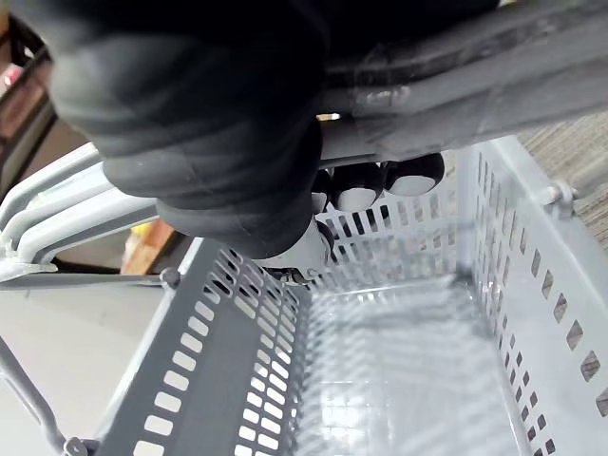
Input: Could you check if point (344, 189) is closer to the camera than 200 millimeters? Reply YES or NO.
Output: YES.
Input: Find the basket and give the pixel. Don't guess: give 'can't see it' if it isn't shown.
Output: (399, 361)
